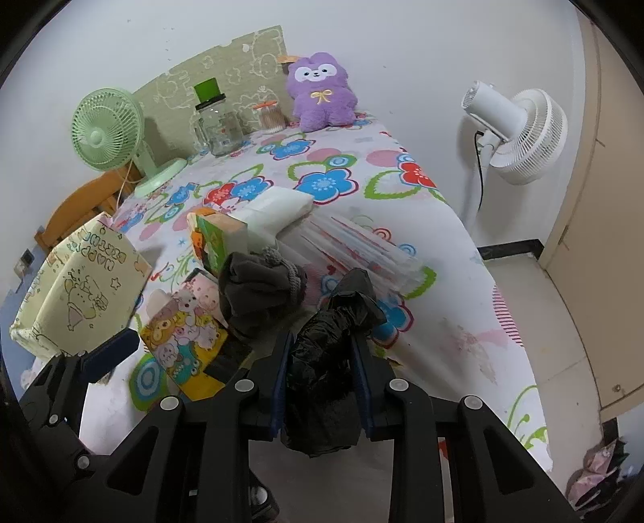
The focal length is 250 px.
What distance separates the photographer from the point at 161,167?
54.8cm

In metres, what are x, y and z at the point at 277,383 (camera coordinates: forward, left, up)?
(0.081, 0.015, -0.038)

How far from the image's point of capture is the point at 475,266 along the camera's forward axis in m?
0.17

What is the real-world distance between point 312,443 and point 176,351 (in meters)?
0.10

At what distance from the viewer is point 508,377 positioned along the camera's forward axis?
10.9 cm

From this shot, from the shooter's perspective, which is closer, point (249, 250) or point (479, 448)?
point (479, 448)

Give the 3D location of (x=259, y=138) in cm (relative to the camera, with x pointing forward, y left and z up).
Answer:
(51.0, 14.3, 32.4)

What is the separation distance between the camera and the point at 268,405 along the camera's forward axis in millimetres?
71

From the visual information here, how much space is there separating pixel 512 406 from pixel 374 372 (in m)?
0.10

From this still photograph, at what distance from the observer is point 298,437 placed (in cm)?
9.3

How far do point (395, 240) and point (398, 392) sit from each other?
0.15m

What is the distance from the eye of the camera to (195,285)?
205 mm

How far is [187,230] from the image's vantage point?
0.29m

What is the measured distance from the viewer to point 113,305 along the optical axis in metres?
0.19

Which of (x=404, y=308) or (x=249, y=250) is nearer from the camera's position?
(x=404, y=308)

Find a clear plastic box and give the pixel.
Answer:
(362, 249)

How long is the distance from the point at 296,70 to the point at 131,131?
0.39 m

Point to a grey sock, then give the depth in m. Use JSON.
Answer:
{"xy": [258, 289], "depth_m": 0.138}

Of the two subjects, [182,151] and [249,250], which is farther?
[182,151]

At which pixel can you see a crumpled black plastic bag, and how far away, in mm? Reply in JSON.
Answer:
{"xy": [326, 362], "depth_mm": 104}
